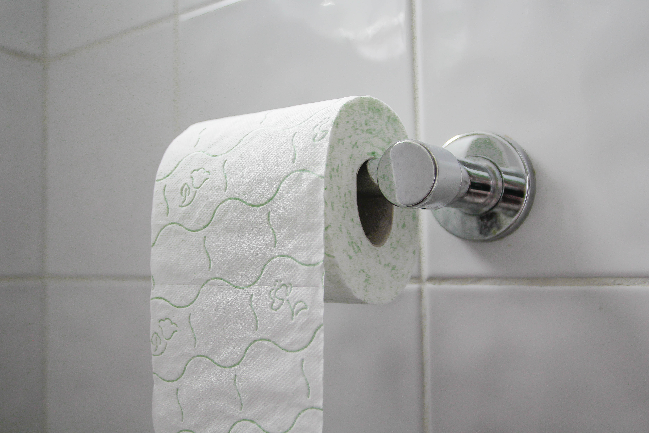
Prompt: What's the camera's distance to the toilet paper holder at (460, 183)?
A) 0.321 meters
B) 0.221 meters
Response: A

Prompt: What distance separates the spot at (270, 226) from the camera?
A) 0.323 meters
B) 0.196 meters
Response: A

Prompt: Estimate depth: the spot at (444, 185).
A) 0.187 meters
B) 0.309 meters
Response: B

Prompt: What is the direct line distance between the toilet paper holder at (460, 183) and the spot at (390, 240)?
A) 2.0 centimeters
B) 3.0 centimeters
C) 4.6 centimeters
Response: C

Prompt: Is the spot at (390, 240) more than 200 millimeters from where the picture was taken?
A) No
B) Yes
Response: B

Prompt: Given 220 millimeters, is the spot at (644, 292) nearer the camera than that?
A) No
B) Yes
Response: A

